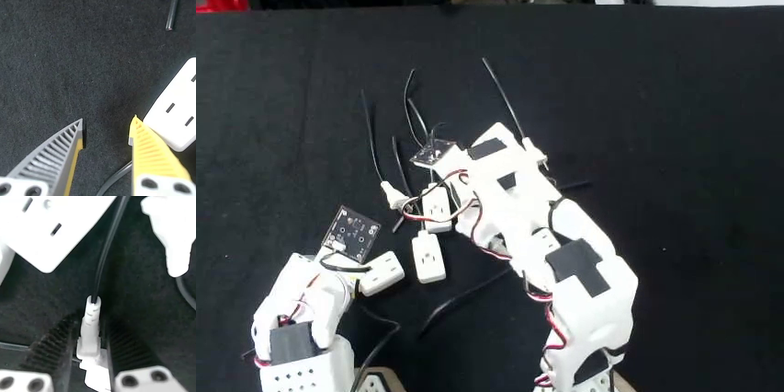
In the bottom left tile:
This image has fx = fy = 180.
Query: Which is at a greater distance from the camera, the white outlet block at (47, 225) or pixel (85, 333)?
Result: pixel (85, 333)
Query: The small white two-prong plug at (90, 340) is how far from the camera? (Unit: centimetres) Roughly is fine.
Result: 11 cm
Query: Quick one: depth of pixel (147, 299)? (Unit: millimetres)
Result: 106 mm
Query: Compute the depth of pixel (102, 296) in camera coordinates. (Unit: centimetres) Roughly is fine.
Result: 11 cm
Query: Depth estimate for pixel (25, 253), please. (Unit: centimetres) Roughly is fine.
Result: 8 cm
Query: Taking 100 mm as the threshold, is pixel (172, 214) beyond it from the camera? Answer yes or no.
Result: no
